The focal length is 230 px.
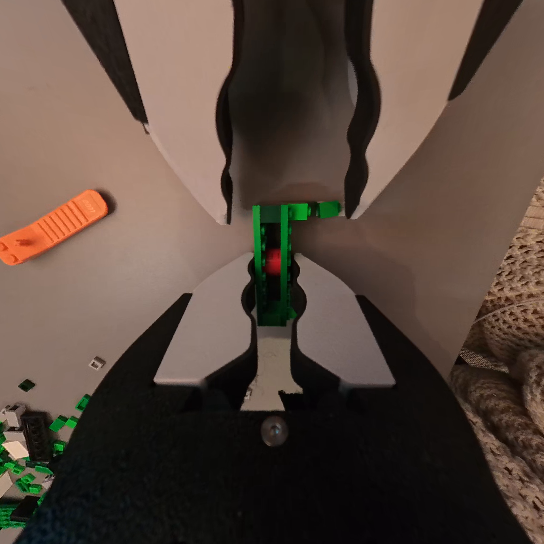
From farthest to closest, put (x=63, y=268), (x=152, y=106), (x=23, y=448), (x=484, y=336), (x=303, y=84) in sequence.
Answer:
(x=484, y=336) → (x=23, y=448) → (x=63, y=268) → (x=303, y=84) → (x=152, y=106)

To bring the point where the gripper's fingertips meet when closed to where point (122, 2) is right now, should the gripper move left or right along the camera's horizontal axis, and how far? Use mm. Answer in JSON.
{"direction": "left", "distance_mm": 33}

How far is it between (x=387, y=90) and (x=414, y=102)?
10mm

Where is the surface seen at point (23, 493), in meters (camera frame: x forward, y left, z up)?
(0.227, 0.248, -0.221)

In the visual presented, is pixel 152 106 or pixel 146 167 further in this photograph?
pixel 146 167

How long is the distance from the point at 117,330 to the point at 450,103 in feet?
0.807

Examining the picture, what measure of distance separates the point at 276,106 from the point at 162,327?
12.0cm

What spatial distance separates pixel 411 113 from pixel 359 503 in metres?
0.099

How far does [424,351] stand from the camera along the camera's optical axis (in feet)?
0.554

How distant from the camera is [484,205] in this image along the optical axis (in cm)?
13.4

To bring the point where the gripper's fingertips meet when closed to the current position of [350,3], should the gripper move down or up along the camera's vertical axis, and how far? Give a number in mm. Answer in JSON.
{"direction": "up", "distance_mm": 61}

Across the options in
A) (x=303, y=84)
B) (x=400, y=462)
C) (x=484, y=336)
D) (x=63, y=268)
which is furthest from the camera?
(x=484, y=336)

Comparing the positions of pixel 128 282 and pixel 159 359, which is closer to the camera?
pixel 159 359

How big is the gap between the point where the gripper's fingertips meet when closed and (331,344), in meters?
0.080

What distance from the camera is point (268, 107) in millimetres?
119

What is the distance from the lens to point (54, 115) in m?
0.121

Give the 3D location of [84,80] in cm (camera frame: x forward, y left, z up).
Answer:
(11.6, 9.5, 9.7)

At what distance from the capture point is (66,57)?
0.113 metres

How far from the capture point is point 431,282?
0.151 meters

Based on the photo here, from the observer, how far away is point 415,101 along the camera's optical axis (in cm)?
6.8

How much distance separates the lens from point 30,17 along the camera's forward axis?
0.107 m

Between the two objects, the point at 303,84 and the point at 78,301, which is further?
the point at 78,301

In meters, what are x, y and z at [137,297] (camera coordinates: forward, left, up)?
(0.156, 0.092, -0.017)

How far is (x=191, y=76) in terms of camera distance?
6.1 cm

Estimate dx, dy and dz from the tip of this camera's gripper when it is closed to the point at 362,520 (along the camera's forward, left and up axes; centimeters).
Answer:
(-10.5, -1.5, -5.1)

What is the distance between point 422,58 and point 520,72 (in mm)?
107
